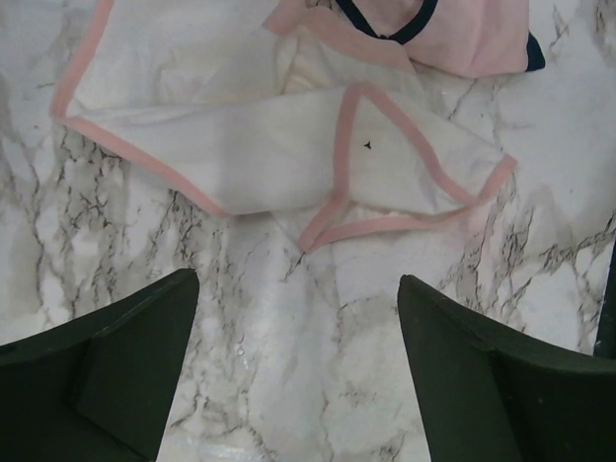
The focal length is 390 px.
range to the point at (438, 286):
23.6 centimetres
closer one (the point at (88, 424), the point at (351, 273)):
The point at (88, 424)
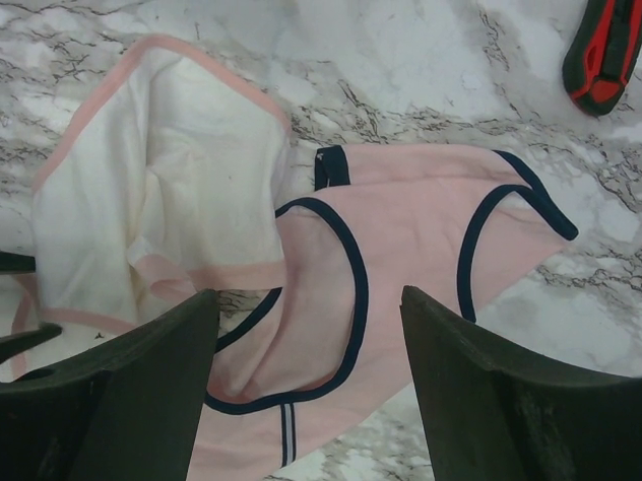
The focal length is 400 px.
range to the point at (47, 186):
22.9 centimetres
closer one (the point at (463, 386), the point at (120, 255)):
The point at (463, 386)
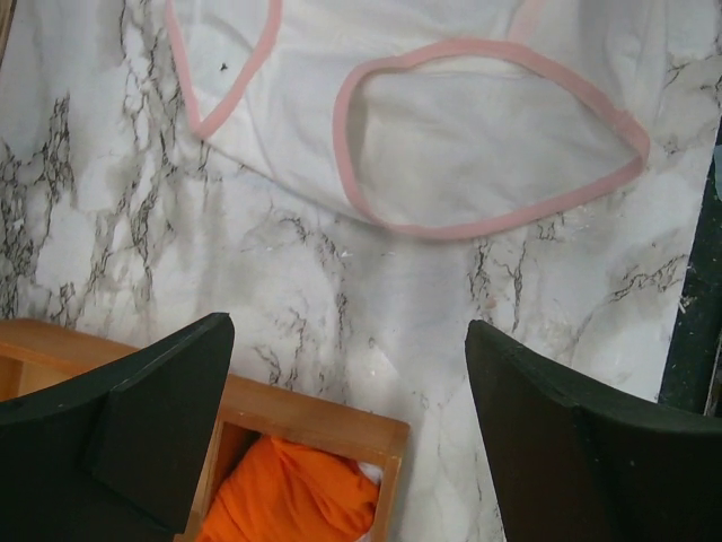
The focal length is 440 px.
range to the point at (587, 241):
22.8 centimetres
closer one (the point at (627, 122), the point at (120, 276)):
The point at (627, 122)
